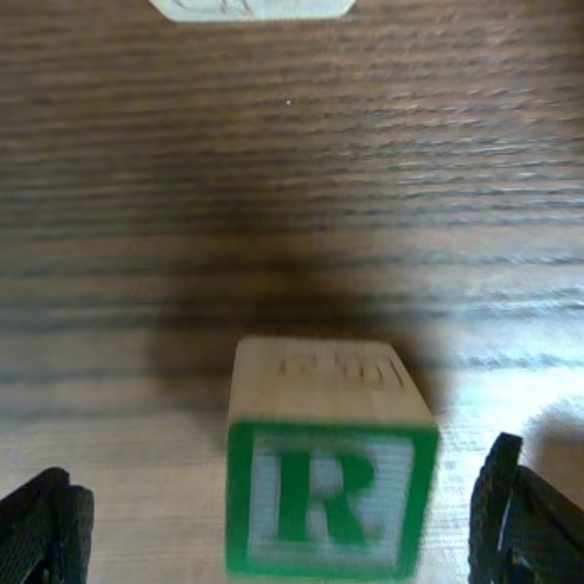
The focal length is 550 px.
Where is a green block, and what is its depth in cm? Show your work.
Pixel: (329, 482)
Opposite edges: (228, 498), (426, 504)
Apparent span = √((426 - 228)² + (504 - 498)²) = 198 px
Physical span ≈ 3.0 cm
Distance from the camera = focal length × physical span / apparent span = 550 × 3.0 / 198 = 8.3 cm
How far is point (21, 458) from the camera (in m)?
0.115
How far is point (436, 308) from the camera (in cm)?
10.3
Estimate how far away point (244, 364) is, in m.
0.095
